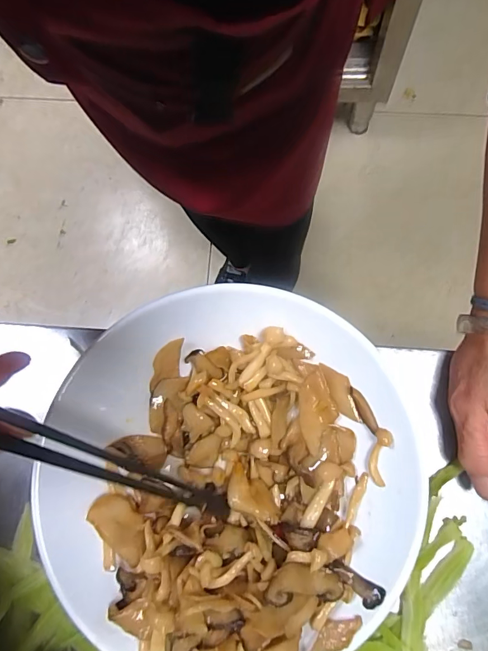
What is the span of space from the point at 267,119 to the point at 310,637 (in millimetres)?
477

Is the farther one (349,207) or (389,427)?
(349,207)

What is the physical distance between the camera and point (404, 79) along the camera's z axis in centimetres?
116.8

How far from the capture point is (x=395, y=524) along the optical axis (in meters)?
0.219

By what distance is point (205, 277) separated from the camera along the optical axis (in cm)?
112.4

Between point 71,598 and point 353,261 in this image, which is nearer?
point 71,598

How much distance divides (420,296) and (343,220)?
292 millimetres

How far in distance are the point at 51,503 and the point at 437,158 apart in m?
1.223

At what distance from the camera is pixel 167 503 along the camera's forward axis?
0.815 feet

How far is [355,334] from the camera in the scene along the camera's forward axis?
23.6 centimetres

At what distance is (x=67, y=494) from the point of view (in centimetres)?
23.9

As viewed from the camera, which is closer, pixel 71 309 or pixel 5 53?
pixel 71 309

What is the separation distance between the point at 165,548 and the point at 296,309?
0.152m

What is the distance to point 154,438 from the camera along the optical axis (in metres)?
0.265

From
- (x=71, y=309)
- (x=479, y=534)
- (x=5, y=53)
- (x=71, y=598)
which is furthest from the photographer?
(x=5, y=53)

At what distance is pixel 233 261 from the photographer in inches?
40.47

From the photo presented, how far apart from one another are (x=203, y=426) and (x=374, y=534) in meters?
0.116

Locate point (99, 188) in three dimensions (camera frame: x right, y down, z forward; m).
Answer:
(-0.393, -0.373, 1.190)

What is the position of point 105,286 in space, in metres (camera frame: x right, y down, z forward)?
(-0.354, -0.100, 1.114)

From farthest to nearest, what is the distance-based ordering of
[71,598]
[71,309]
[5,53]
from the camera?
[5,53]
[71,309]
[71,598]

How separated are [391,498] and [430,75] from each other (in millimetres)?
1278

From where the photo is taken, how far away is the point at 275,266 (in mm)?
926

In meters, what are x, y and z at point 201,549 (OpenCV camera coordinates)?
(-0.023, 0.121, 0.224)
